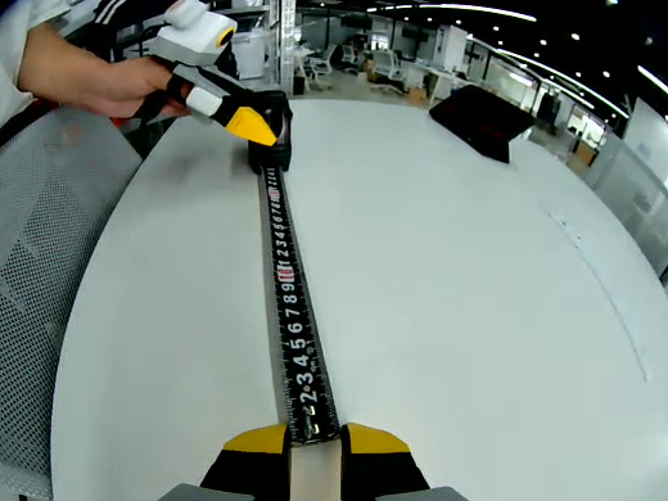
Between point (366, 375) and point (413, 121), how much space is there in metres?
0.53

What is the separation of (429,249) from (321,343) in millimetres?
121

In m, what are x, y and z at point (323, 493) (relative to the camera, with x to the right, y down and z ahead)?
(-0.003, 0.114, 0.090)

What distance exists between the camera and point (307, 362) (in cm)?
13.4

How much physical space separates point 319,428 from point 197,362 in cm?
7.8

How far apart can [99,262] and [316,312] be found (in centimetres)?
19.9

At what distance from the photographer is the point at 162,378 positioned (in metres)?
0.12

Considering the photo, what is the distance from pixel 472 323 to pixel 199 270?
196mm

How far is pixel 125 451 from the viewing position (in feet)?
0.27

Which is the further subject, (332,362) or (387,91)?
(387,91)

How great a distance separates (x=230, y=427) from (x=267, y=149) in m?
0.26

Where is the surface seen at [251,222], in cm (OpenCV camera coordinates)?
(-7.0, -2.5, 22.3)

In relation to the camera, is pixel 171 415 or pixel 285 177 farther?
pixel 285 177

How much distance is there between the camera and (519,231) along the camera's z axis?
0.26 meters

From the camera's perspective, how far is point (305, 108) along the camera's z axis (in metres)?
0.51

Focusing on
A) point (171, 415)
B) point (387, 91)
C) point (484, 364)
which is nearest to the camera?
point (171, 415)

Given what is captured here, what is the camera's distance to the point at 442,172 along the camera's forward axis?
1.107ft

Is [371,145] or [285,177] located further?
[371,145]

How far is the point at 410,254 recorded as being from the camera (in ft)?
0.69

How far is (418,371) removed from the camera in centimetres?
14.1

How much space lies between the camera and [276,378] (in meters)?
0.13

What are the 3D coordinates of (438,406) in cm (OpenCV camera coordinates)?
(6.1, 8.5, 12.7)

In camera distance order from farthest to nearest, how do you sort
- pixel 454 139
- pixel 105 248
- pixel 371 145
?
1. pixel 454 139
2. pixel 371 145
3. pixel 105 248
